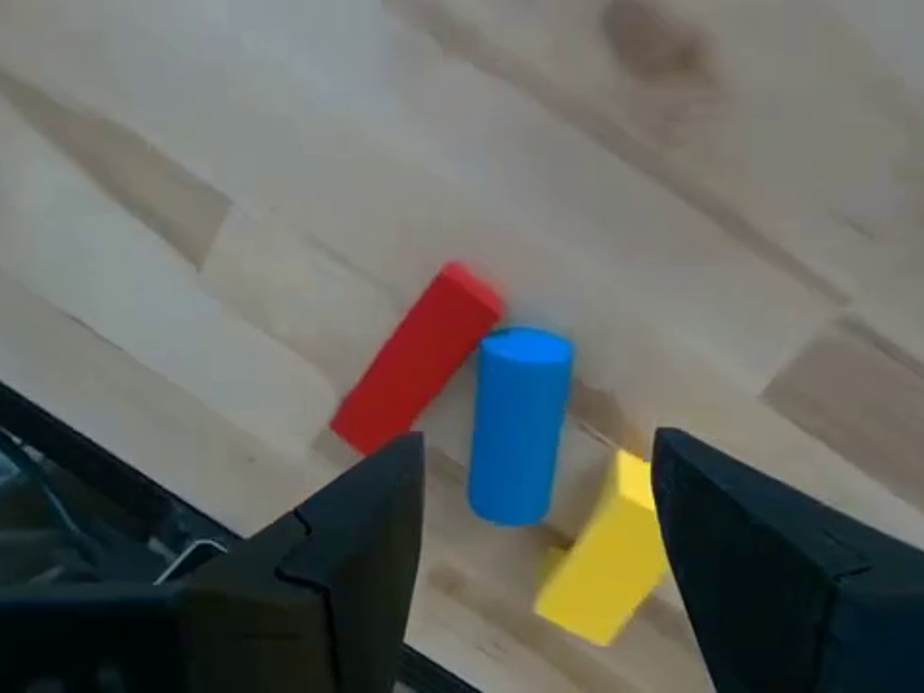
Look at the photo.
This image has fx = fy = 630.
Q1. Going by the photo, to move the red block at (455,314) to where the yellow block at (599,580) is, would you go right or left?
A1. Right.

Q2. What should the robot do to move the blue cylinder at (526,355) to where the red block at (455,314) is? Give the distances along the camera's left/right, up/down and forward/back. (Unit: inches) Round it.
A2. 1 inch left, 1 inch up, 0 inches forward.

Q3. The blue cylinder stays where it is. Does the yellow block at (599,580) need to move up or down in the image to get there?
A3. Up.

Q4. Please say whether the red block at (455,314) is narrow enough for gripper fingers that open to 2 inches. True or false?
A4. True.

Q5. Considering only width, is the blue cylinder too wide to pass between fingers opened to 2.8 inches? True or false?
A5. False.

